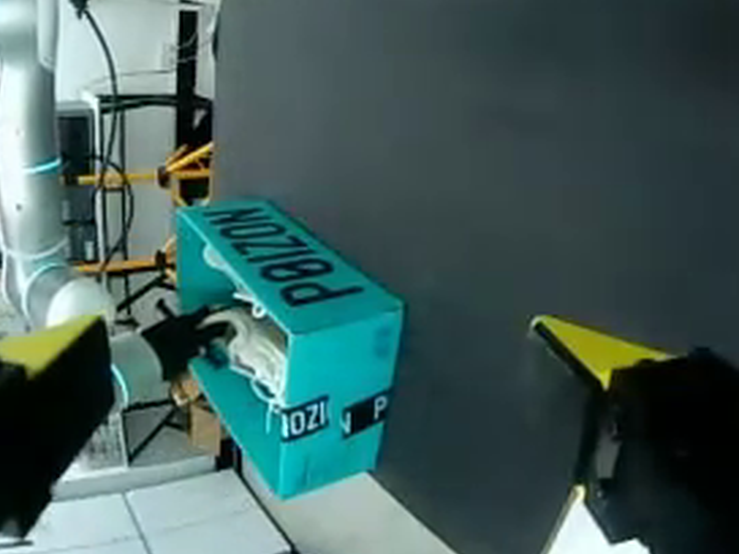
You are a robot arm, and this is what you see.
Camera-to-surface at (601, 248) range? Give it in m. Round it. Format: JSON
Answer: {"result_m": 0.5}
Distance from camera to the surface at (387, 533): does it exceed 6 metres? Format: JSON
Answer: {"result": false}
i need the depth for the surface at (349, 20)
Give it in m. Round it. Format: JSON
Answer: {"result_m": 0.7}
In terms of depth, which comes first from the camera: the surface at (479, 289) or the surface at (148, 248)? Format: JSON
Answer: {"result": "surface at (479, 289)"}
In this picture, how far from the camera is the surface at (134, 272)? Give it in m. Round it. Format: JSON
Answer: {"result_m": 3.3}
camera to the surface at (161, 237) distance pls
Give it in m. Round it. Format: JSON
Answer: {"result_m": 3.5}
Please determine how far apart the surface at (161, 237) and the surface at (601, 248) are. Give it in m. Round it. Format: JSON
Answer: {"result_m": 3.4}
